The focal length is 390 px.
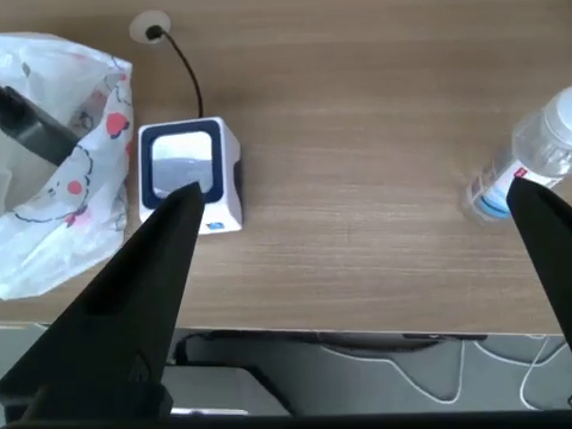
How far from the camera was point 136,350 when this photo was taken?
0.081 metres

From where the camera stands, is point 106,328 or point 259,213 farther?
point 259,213

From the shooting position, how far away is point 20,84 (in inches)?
19.99

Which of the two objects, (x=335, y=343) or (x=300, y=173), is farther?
(x=335, y=343)

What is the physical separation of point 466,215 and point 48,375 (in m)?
0.416

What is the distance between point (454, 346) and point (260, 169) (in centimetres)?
87.5

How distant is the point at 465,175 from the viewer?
0.426 meters

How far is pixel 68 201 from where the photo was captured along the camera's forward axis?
0.412 metres

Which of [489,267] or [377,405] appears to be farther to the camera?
[377,405]

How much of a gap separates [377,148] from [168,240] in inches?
15.25

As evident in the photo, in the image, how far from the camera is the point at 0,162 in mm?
509

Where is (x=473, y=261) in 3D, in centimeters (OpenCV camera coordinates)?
(20.0, 5.0, 39.7)

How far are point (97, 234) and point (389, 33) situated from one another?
43.0 cm

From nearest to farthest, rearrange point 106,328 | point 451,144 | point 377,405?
point 106,328 < point 451,144 < point 377,405

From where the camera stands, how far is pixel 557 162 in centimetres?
25.3

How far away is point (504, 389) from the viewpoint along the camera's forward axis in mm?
996

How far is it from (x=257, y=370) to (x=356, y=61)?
878mm

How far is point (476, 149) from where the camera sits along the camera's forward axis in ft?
1.423

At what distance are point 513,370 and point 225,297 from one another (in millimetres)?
961

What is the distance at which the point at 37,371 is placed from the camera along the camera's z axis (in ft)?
0.224

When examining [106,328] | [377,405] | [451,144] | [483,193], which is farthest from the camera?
[377,405]

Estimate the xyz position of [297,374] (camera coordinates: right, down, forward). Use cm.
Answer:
(3.3, 44.1, 107.0)

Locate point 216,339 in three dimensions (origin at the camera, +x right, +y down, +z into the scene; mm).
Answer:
(-192, 349, 1113)
